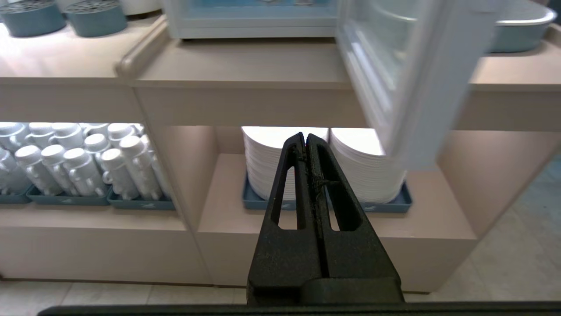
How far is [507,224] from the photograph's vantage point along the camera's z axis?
1314mm

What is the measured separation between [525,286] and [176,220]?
1363 mm

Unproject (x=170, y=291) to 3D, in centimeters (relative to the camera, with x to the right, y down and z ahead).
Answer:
(-44.0, 52.4, 111.6)

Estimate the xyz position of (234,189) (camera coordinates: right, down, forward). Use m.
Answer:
(-0.161, 0.107, 0.967)

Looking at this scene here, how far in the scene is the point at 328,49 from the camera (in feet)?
1.904

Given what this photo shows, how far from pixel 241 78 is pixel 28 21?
55.3cm

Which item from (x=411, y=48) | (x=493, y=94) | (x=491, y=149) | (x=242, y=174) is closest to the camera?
(x=411, y=48)

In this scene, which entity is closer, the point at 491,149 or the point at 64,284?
the point at 491,149

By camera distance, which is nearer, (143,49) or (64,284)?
(143,49)

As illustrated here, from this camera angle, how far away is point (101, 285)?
3.722 ft

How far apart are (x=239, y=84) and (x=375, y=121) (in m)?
0.265

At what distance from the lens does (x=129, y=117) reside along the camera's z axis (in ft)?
1.858

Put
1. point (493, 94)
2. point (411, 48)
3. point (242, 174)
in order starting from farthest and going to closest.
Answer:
point (242, 174) > point (493, 94) > point (411, 48)

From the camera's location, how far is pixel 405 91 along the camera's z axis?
249 mm

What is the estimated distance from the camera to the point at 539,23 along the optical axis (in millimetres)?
538

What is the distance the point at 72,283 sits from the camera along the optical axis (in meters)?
1.139

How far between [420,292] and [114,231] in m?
1.102

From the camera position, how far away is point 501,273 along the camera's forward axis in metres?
1.168

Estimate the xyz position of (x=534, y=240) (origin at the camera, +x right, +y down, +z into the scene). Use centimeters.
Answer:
(112.9, 36.8, 126.9)

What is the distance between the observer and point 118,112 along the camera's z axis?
1.836 feet

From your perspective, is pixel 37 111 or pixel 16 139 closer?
pixel 37 111

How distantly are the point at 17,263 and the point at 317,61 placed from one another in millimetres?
1291

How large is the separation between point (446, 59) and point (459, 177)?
2.755ft
